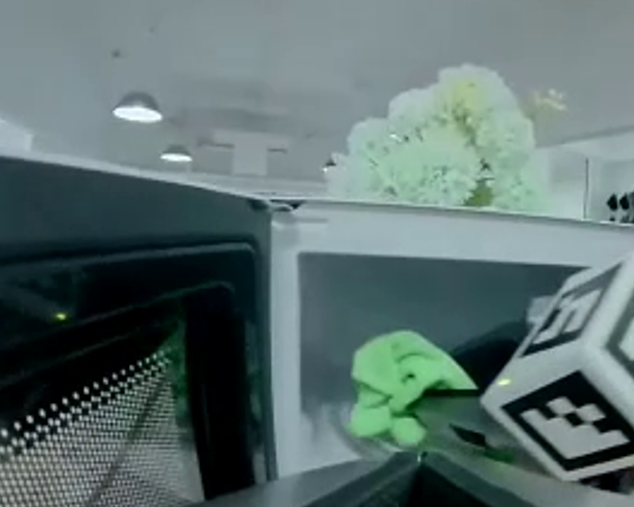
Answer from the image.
extra camera distance pixel (106, 159) compared to pixel (503, 183) - 5609 mm
extra camera distance pixel (486, 102) compared to pixel (618, 392) - 139 mm
extra camera distance pixel (270, 248) compared to pixel (572, 445) - 89 mm
straight-line distance the cloth located at (402, 373) to pixel (529, 128) - 206 mm
pixel (503, 183) to pixel (486, 102) straight line - 62 mm
